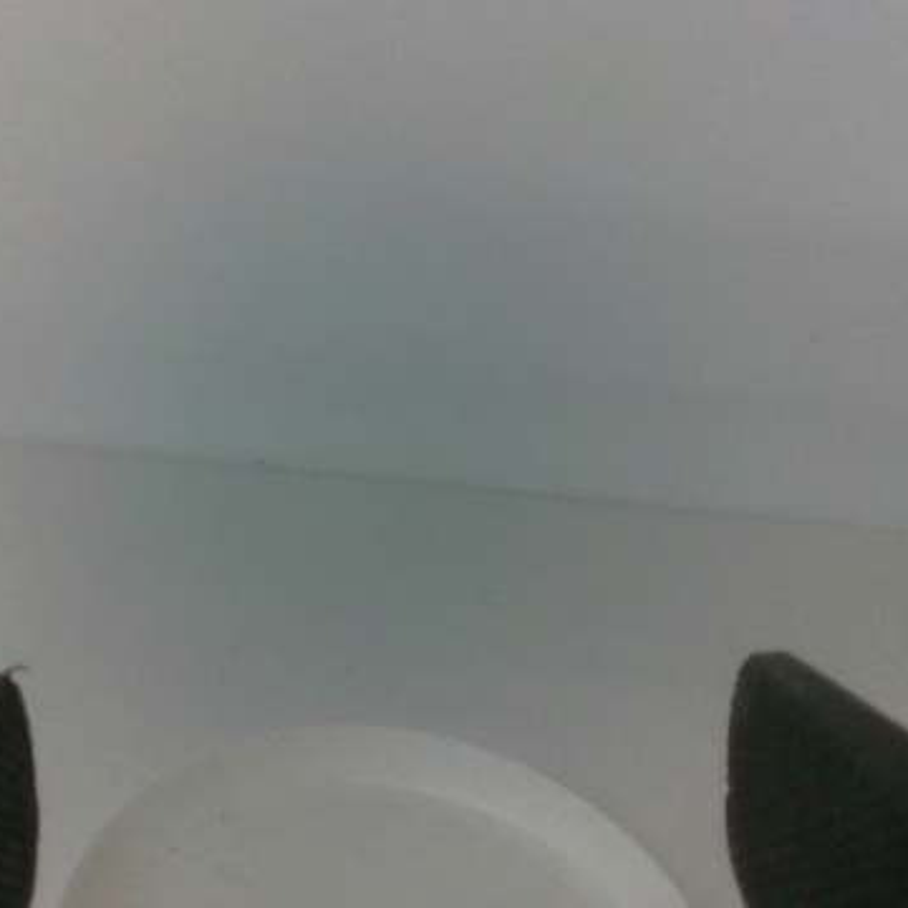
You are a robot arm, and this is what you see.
the white bowl at <372, 820> axial distance ahead of gripper: 22.5 cm
